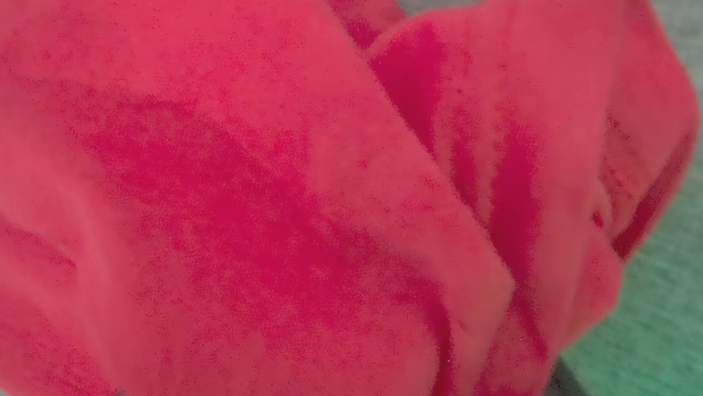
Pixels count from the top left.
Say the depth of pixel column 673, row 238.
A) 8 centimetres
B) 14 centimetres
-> A
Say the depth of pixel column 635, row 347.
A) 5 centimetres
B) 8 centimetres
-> B
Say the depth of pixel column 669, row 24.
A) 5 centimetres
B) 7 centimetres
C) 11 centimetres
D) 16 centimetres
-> B
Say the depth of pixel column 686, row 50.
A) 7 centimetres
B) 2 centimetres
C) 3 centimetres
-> A
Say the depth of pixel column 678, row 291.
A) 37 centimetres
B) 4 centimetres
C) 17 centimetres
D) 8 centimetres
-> D
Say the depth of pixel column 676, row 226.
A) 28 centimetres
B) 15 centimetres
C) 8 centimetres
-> C
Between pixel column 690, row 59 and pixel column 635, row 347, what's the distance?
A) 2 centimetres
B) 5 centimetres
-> B
